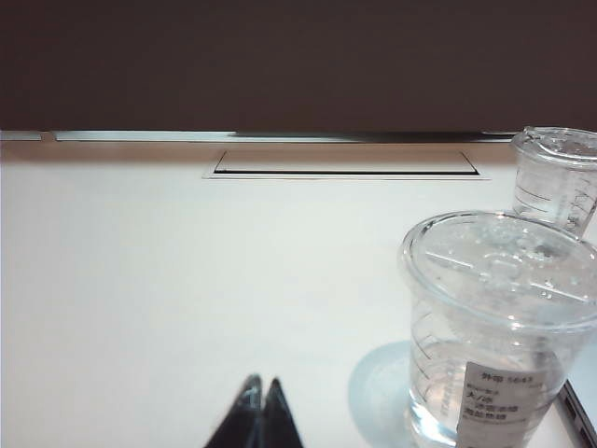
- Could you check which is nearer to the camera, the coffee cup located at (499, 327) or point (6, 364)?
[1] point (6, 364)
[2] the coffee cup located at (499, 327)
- [2]
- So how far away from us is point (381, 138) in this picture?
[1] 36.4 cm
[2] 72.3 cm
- [2]
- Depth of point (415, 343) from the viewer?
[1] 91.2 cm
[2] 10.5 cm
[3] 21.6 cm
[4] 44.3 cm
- [3]
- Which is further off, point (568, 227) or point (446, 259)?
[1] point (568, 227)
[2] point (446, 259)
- [1]
